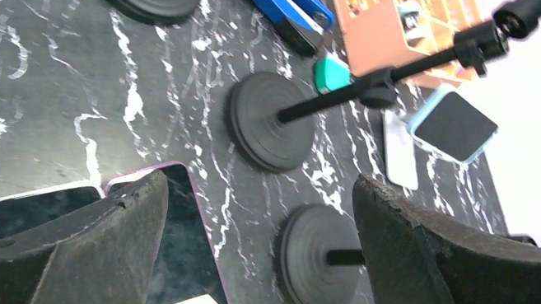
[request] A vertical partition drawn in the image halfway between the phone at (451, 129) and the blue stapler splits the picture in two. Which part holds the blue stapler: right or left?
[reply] Left
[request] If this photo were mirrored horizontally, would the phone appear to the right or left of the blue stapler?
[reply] Left
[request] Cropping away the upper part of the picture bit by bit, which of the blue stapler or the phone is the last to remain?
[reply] The phone
